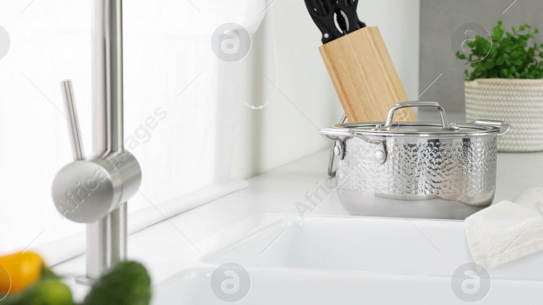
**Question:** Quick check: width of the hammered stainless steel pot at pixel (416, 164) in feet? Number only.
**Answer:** 0.7

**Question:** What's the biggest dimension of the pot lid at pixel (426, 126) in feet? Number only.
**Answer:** 0.8

